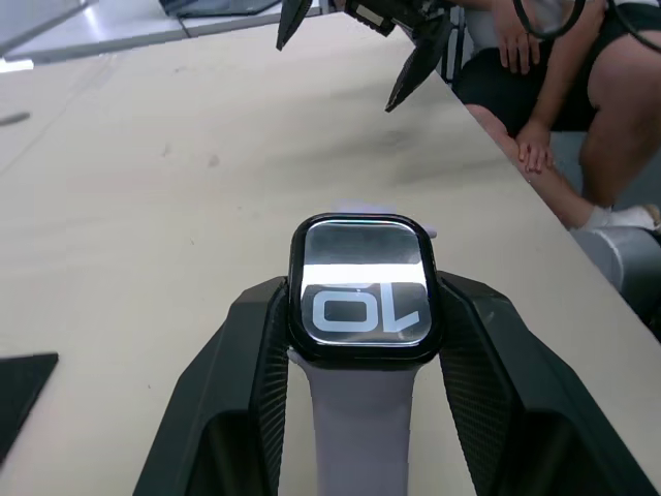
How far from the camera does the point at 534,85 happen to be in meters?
0.935

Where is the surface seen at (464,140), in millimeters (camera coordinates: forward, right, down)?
(323, 109, -85)

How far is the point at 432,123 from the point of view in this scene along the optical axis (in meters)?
0.352

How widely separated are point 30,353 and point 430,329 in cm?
22.7

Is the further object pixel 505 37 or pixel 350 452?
pixel 505 37

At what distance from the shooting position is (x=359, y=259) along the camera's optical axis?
10.0 cm

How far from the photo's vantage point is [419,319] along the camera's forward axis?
0.286 ft

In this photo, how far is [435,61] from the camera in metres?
0.290

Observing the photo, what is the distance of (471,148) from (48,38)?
1.156 meters

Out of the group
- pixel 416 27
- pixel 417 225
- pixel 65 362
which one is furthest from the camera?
pixel 416 27

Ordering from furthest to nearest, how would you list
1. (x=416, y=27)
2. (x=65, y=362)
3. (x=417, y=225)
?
(x=416, y=27) → (x=65, y=362) → (x=417, y=225)

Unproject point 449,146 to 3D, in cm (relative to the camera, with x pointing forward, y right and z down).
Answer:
(31.9, 9.6, -7.9)

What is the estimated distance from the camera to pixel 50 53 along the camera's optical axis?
3.021 ft

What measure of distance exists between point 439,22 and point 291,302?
0.272 metres

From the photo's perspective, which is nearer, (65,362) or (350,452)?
(350,452)

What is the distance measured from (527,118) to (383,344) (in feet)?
3.377

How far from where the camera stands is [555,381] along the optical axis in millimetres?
61

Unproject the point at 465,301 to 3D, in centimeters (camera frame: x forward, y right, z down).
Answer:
(8.0, 2.7, 1.1)

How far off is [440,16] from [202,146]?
230mm

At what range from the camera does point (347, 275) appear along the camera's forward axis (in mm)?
96

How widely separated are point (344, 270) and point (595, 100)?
1032mm

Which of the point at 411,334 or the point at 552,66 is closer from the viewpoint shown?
the point at 411,334

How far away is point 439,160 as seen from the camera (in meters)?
0.306
